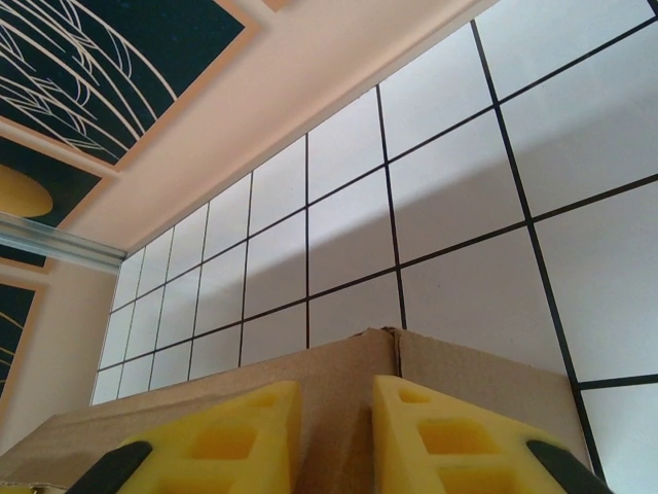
Say which is more distant from the camera: the surface at <122, 385> or the surface at <464, 284>. Answer in JSON.
Answer:
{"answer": "surface at <122, 385>"}
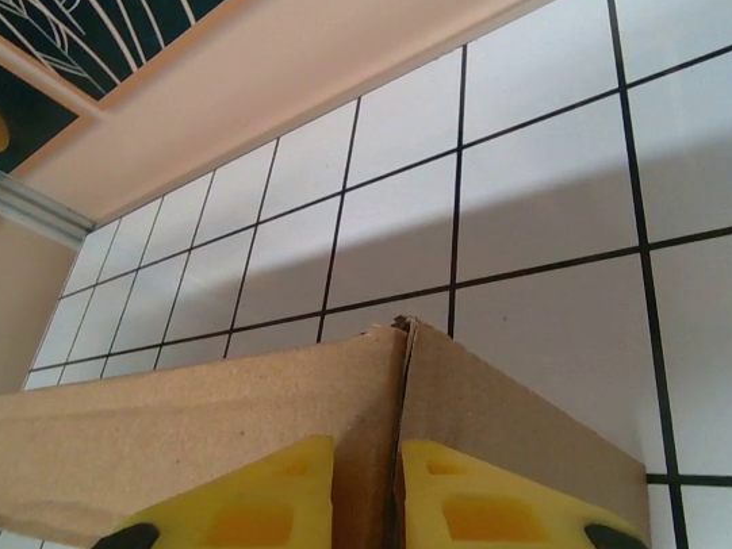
Say which is more distant from the camera: the surface at <161, 486> or the surface at <602, 127>. Answer in JSON.
Answer:
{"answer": "surface at <602, 127>"}
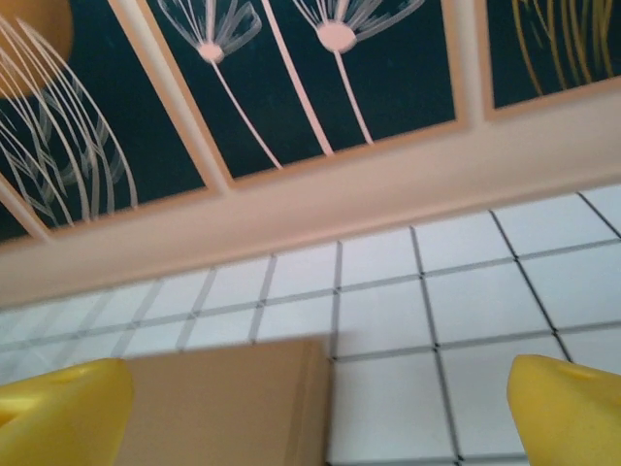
Say which is more distant from the camera: the surface at <533, 446> or the surface at <144, 438>. Answer in JSON.
Answer:
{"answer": "surface at <144, 438>"}
